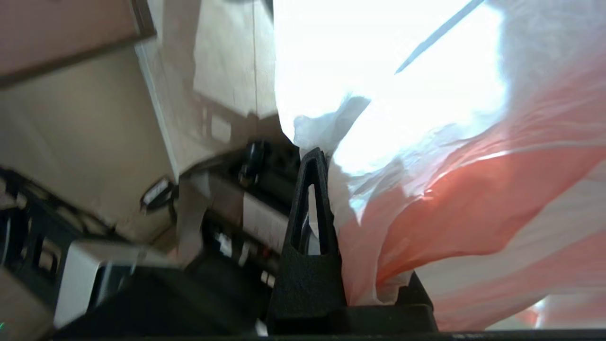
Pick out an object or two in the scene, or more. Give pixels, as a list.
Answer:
- pink hem (473, 199)

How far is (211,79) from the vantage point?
2.230 feet

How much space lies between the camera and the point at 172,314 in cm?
32.4

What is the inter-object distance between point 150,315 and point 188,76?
1.826 feet

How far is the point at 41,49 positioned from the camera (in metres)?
0.523

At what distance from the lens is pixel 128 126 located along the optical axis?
80.6 cm

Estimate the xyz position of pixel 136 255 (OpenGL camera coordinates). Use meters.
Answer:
(-0.209, -0.103, -0.377)

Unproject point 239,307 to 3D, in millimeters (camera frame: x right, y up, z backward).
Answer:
(-80, -168, -377)

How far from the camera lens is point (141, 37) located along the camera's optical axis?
0.656 meters

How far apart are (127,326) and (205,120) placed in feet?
1.810

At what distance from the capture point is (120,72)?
2.405 ft

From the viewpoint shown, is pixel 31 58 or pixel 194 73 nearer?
pixel 31 58

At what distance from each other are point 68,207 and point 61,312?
0.132 meters

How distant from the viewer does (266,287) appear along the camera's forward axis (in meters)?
0.451

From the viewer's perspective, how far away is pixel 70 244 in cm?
36.7

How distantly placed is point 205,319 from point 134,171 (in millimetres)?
689

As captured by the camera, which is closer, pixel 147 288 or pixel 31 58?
pixel 147 288

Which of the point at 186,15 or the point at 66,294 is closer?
the point at 66,294
